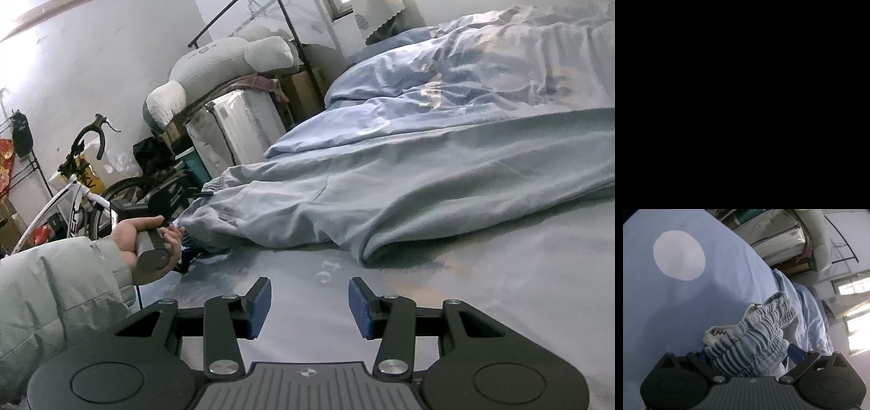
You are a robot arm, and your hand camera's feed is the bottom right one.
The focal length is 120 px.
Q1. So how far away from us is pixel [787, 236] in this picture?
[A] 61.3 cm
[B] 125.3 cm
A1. [A]

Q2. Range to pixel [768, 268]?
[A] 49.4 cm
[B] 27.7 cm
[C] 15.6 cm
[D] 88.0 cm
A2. [A]

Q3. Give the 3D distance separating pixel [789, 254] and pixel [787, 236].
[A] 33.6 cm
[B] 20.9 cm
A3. [B]

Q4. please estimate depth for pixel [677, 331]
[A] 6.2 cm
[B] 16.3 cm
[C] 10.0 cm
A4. [C]

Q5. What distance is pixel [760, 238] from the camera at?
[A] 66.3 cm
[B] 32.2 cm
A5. [A]

